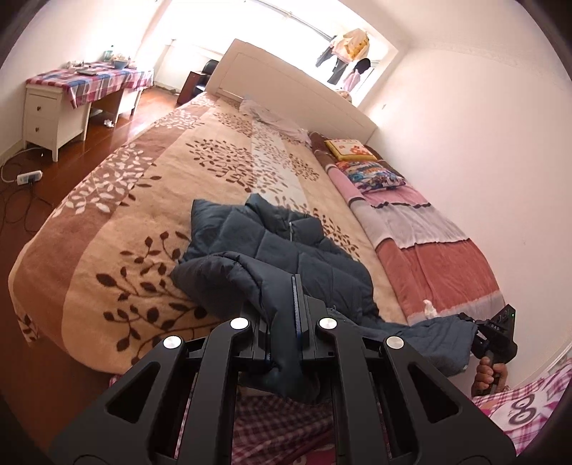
Prompt: Could you estimate how far the point at 439,203 is from the camera?
Response: 1.23 metres

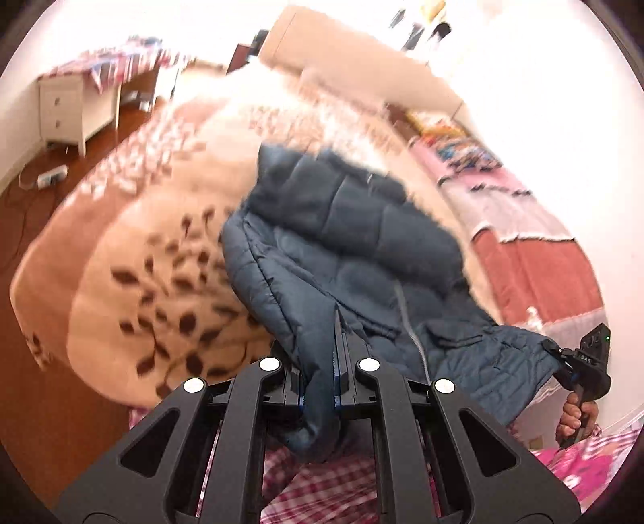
Prompt: Could you estimate how far the point at 144,361 is from the camera?
Response: 0.19 metres

